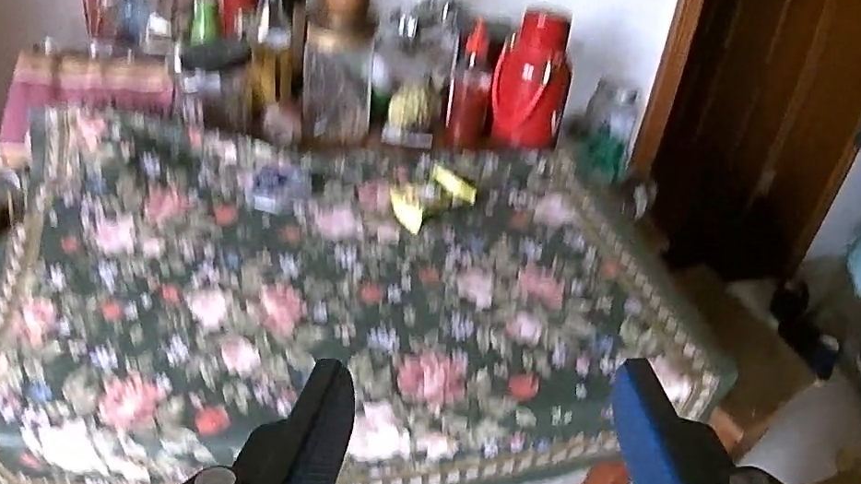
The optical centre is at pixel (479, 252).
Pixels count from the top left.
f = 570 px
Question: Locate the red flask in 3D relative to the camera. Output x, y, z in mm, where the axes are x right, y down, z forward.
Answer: [65, -196, 736]

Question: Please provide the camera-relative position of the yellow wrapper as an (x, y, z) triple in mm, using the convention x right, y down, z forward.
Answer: [-34, -52, 676]

